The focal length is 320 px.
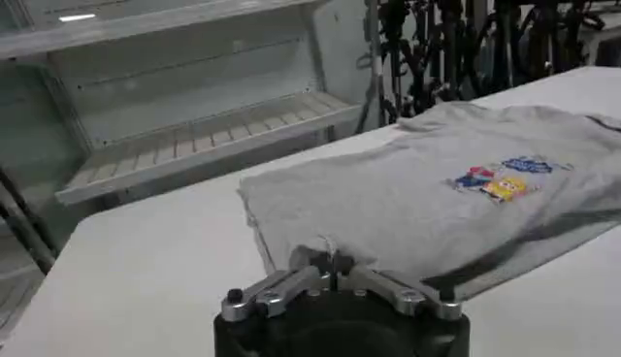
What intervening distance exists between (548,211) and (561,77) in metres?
0.629

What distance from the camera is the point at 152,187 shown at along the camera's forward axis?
1238 mm

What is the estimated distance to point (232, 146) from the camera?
950 mm

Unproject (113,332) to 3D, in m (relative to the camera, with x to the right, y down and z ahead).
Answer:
(-0.194, 0.146, 0.310)

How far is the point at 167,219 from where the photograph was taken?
1.595 feet

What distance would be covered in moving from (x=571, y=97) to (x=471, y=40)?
3.023 ft

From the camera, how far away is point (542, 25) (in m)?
1.300

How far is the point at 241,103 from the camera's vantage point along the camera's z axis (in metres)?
1.271

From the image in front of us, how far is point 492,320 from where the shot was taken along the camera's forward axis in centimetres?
25.3

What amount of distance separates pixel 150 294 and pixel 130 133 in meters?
1.000

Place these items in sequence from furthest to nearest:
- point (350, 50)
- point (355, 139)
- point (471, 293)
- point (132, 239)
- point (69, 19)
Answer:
point (350, 50)
point (69, 19)
point (355, 139)
point (132, 239)
point (471, 293)

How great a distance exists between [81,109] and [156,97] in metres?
0.242

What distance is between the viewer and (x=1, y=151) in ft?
2.329

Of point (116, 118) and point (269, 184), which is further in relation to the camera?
point (116, 118)

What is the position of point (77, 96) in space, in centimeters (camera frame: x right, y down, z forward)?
(-79.3, -29.1, 107.2)

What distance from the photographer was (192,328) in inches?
11.74

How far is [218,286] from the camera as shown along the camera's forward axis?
341mm

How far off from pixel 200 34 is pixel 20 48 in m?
0.539

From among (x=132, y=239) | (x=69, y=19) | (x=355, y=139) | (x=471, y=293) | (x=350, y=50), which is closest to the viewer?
(x=471, y=293)

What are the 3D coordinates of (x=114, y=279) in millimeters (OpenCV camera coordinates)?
(-237, 117, 382)

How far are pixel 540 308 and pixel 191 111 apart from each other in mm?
1216

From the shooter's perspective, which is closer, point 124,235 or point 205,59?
point 124,235

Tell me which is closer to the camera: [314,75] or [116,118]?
[116,118]
